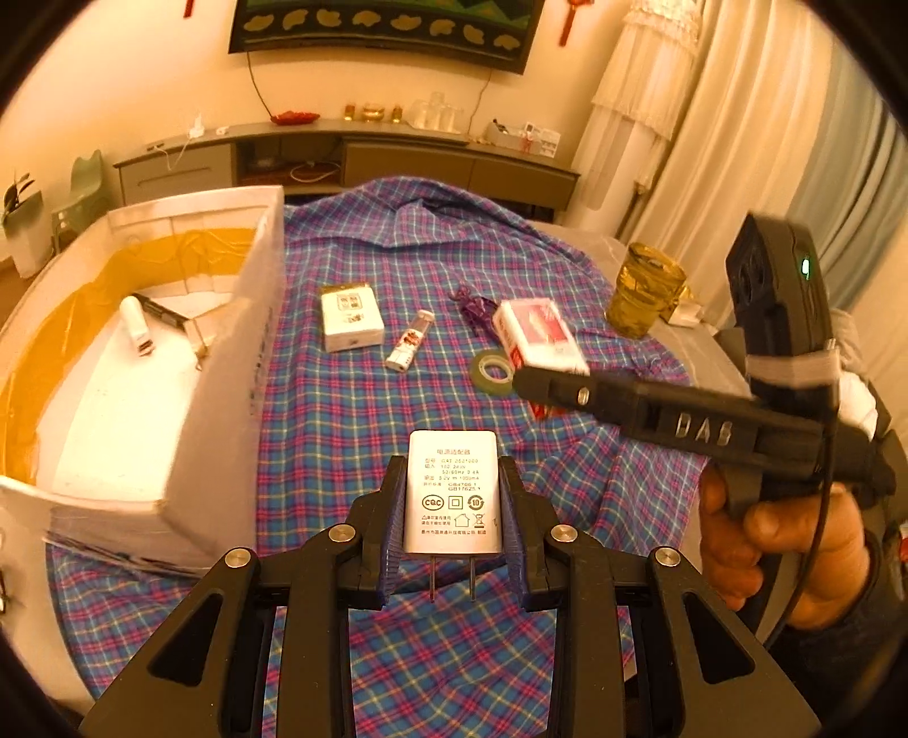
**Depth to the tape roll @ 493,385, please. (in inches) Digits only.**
11.9

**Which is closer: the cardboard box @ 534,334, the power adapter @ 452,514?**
power adapter

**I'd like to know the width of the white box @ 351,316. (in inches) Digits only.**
2.0

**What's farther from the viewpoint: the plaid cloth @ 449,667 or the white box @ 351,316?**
white box

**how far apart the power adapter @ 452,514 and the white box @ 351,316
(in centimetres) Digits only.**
23.9

